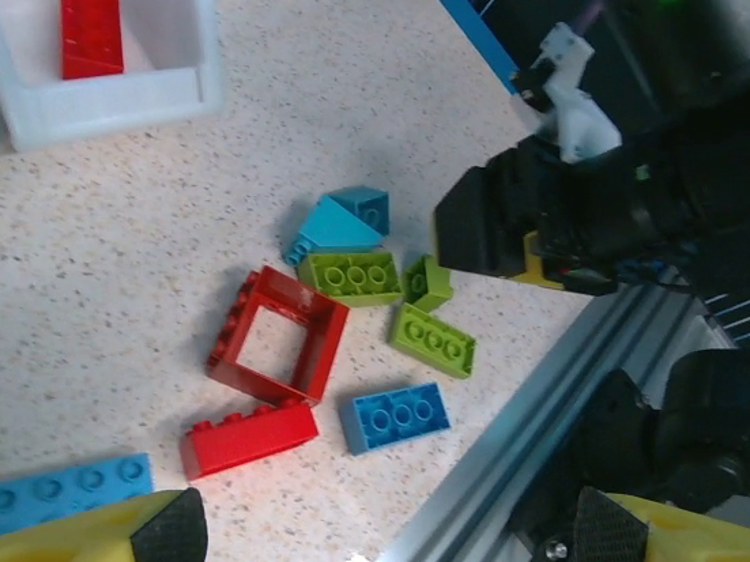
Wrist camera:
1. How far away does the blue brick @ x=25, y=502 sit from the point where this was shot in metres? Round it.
about 0.22 m
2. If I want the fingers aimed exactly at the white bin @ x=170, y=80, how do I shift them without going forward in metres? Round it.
left 0.13 m / up 0.06 m
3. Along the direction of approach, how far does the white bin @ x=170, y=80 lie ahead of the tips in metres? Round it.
about 0.26 m
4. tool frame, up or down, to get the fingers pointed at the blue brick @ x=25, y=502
down
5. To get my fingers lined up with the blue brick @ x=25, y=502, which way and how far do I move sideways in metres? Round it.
left 0.15 m
